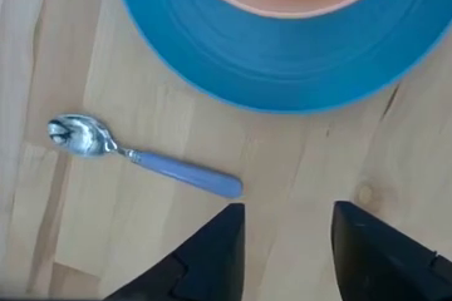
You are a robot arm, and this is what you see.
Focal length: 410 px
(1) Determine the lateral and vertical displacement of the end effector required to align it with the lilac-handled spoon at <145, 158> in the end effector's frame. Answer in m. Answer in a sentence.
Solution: The in-plane displacement from the gripper axis to the lilac-handled spoon at <145, 158> amounts to 0.09 metres to the left and 0.07 metres down.
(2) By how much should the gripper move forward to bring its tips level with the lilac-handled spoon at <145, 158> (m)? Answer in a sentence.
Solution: Along the tool axis, the lilac-handled spoon at <145, 158> sits beyond the tool tip by 0.22 metres.
